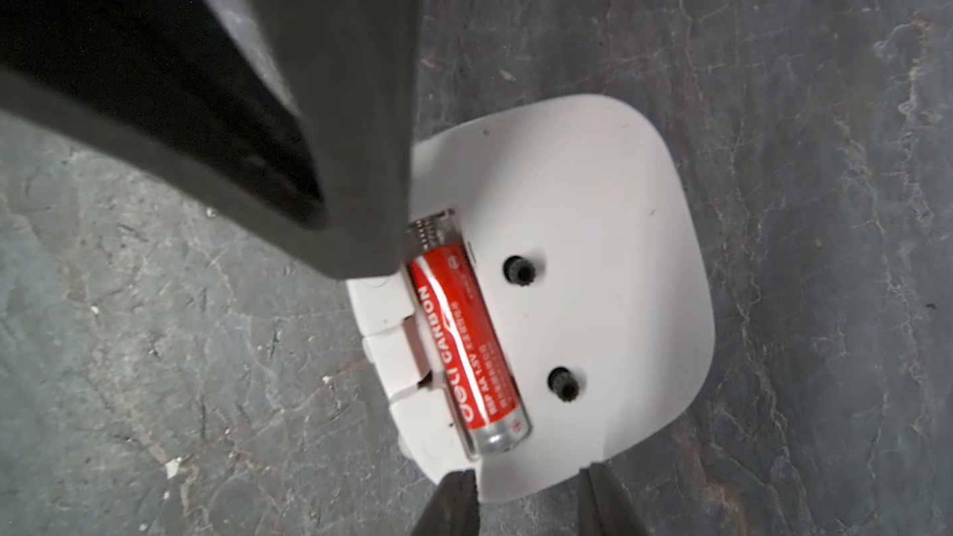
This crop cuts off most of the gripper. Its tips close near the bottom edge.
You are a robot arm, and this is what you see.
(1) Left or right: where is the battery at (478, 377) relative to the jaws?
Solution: Left
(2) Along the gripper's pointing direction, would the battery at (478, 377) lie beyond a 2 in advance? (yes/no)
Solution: No
